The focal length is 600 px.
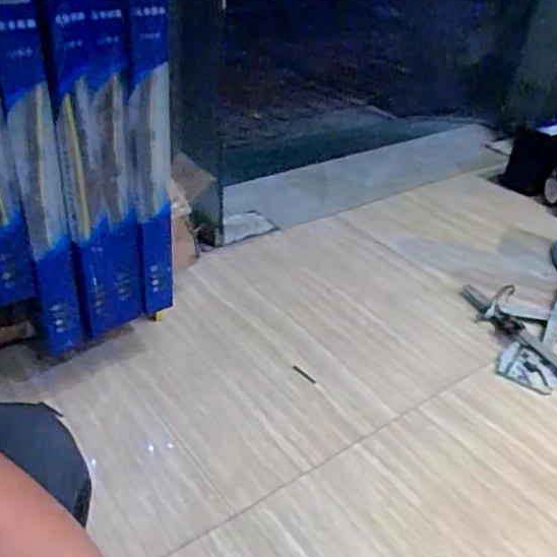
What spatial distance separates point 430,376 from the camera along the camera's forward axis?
4.032ft

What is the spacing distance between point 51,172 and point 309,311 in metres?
0.676

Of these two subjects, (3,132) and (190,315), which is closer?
(3,132)

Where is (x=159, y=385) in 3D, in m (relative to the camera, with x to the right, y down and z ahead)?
(-0.227, 0.204, 1.128)

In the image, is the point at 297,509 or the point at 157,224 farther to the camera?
the point at 157,224

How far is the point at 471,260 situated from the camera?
1.644m

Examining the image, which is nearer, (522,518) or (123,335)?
(522,518)

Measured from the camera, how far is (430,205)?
1.853 m

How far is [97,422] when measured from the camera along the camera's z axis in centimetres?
104.6

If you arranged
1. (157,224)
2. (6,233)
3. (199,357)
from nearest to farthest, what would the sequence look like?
(6,233) < (157,224) < (199,357)

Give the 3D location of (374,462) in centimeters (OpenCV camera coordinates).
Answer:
(16.6, 32.1, 103.2)

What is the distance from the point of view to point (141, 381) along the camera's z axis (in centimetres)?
114.2

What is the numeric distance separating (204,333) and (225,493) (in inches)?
15.79

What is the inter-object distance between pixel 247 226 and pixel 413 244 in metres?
0.453

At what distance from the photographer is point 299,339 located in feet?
4.179

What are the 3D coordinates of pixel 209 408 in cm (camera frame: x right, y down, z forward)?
(-12.8, 24.0, 109.9)

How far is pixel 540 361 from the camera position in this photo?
1.310 meters

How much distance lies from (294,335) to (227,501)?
16.78 inches

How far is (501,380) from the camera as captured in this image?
1254 millimetres

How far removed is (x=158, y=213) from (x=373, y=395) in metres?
0.535

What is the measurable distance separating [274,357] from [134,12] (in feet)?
2.250

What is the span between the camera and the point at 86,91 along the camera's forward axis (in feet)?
2.680

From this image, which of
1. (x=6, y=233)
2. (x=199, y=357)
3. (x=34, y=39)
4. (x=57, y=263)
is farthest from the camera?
(x=199, y=357)
